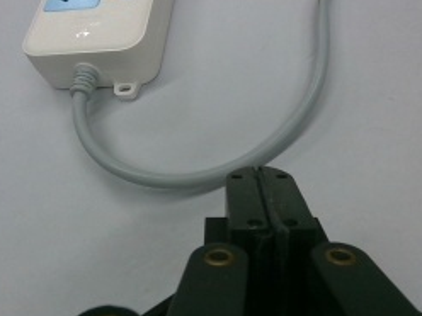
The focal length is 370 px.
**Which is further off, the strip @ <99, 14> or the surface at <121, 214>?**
The strip @ <99, 14>.

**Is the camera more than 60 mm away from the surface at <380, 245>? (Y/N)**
Y.

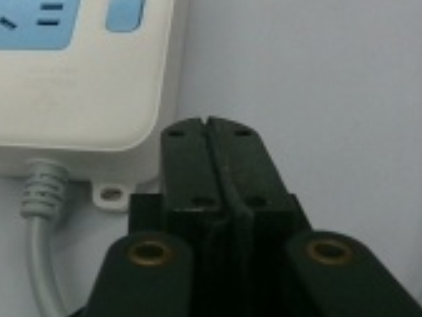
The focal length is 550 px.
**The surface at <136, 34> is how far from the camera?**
167 mm.

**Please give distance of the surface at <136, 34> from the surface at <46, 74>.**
31 mm.

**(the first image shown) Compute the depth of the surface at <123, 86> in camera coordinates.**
212 mm.

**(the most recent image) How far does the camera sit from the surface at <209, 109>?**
188 mm.

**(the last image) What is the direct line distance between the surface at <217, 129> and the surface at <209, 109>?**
71 mm.

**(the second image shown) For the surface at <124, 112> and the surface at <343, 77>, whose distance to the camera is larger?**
The surface at <343, 77>.

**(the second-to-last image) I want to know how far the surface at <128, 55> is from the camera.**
195 mm.

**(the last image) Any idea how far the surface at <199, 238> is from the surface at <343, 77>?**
124 mm.

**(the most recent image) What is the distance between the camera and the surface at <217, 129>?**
118 mm.

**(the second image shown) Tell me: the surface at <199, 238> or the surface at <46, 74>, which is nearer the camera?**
The surface at <199, 238>.

